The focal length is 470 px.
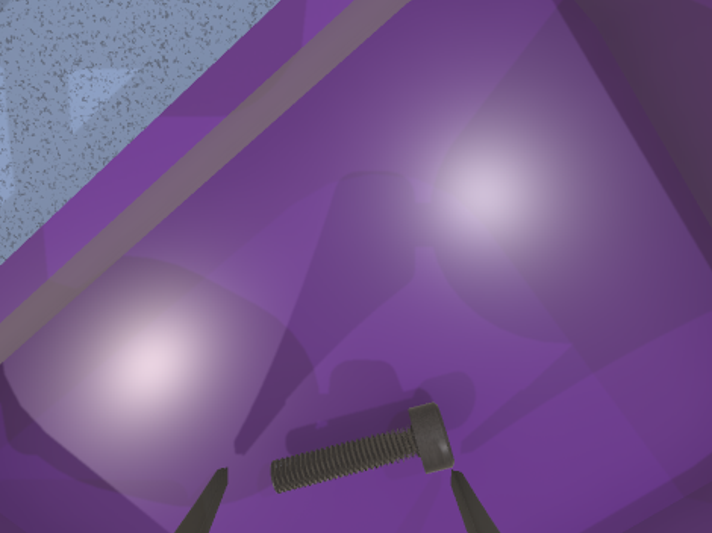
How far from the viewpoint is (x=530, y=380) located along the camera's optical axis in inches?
6.94

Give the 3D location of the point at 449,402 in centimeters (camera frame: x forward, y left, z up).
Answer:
(17.8, -3.5, -5.1)

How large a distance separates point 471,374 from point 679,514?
0.355 ft

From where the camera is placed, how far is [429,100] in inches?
5.74

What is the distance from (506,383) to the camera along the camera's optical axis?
17.6 cm

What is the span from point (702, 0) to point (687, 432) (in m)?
0.157

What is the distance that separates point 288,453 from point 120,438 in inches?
2.52

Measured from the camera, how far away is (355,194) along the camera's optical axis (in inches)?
6.04

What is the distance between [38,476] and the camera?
0.181 m

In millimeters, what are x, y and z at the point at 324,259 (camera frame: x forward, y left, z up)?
(160, 10, 2)

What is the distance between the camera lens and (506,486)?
0.625 feet

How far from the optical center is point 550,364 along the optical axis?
0.573 feet

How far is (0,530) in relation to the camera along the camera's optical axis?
182 mm

